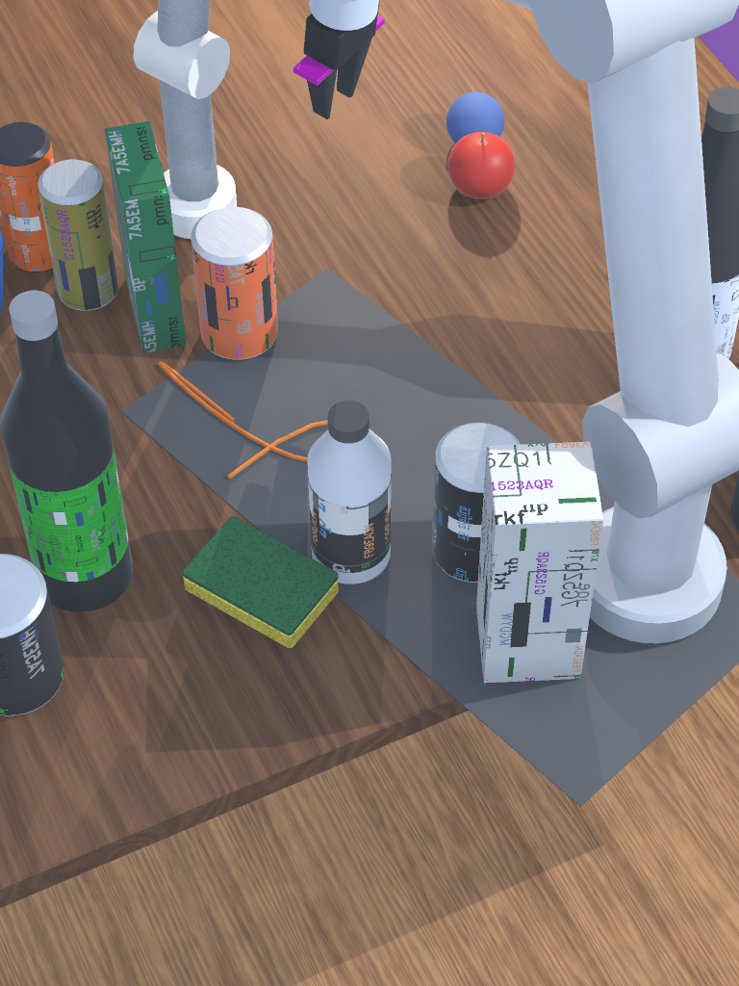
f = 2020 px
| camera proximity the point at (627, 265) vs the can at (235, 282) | The point at (627, 265). |
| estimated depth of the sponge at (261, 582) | 1.54 meters. |
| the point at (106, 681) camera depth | 1.51 meters. |
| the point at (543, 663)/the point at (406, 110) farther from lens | The point at (406, 110). |
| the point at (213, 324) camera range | 1.68 meters. |
